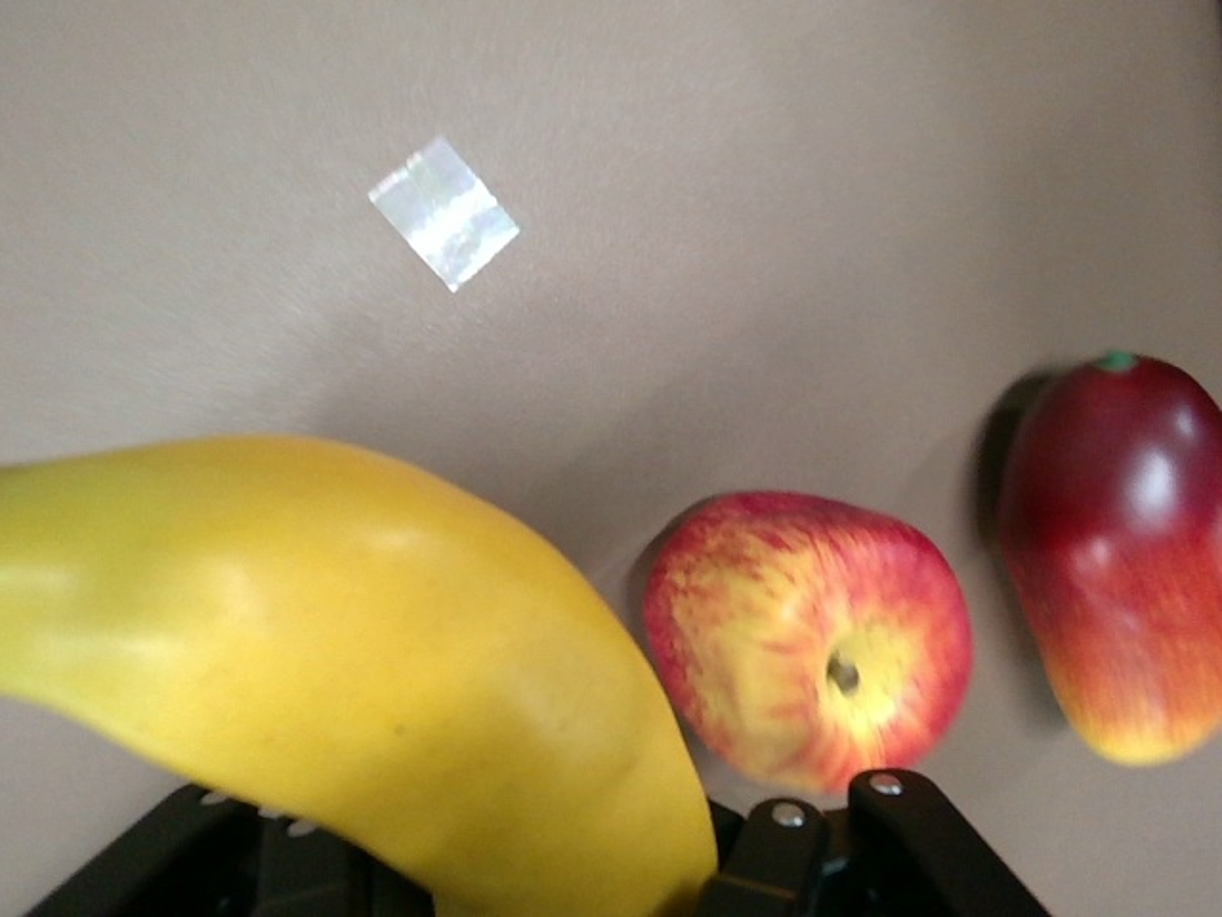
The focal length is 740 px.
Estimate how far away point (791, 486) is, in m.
0.217
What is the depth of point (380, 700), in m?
0.081
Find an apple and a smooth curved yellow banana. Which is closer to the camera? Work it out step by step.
Apple: at (808, 631), depth ≈ 15.4 cm
Smooth curved yellow banana: at (294, 619), depth ≈ 7.7 cm
Depths: 7.7 < 15.4
Closer: smooth curved yellow banana
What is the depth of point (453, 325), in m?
0.188
